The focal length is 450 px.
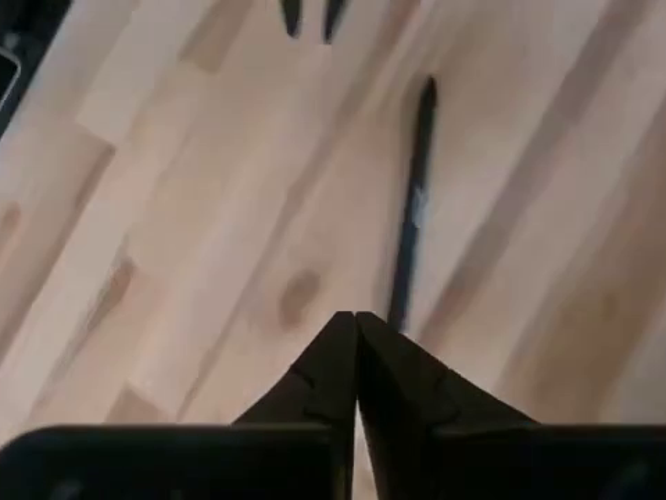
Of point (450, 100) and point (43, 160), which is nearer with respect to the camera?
point (450, 100)

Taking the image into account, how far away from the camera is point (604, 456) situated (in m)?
0.036

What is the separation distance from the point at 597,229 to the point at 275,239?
163 mm

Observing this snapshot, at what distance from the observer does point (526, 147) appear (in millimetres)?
232

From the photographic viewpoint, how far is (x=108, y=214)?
0.283 m

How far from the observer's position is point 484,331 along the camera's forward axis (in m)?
0.225

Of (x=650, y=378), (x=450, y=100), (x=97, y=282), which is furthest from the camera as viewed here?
(x=97, y=282)

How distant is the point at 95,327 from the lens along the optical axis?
0.902 feet

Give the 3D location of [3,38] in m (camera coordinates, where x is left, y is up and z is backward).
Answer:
(0.219, 0.140, -0.289)

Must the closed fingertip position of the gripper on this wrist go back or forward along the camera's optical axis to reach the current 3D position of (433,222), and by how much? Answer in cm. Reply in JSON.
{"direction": "forward", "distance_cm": 12.8}

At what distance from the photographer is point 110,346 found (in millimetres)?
271

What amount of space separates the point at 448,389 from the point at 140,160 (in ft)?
0.877

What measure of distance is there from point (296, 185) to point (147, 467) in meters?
0.229

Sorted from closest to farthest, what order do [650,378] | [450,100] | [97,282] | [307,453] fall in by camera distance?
[307,453] → [650,378] → [450,100] → [97,282]

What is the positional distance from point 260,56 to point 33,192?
180 millimetres

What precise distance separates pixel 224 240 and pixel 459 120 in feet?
0.482

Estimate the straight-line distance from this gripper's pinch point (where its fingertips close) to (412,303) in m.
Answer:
0.130

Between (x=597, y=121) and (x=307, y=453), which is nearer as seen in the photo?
(x=307, y=453)

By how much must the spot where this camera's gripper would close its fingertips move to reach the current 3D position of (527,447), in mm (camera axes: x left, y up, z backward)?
(-9, 3, 74)

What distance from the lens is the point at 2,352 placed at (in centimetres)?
28.9

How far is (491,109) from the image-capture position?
0.238 m

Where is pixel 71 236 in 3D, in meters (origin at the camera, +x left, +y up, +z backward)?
(0.171, 0.009, -0.287)

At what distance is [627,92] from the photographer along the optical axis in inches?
8.84

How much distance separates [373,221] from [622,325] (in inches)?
5.00

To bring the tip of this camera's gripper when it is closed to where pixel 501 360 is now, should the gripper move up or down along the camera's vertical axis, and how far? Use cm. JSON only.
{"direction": "down", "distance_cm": 3.5}

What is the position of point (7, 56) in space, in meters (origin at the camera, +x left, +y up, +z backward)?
(0.218, 0.130, -0.291)

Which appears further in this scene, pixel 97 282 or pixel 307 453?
pixel 97 282
